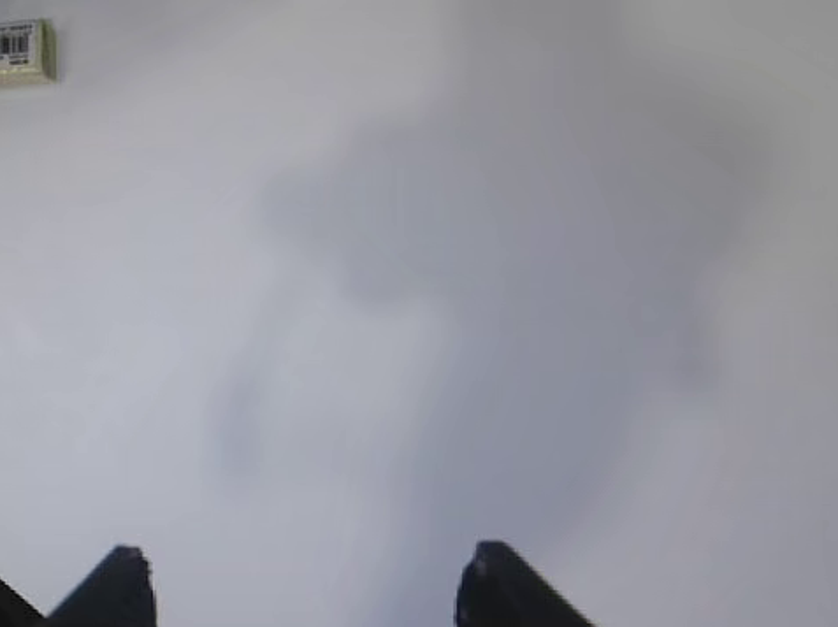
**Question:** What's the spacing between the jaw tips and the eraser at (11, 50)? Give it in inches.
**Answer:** About 12.0in straight-line.

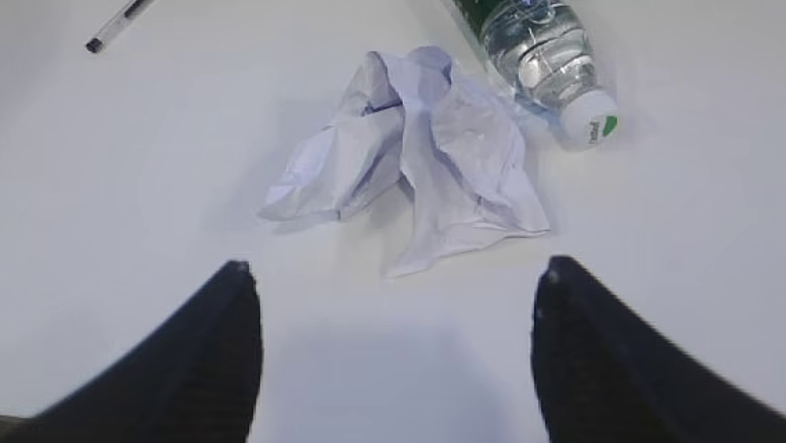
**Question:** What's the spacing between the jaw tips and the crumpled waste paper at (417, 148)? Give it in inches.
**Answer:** About 9.7in straight-line.

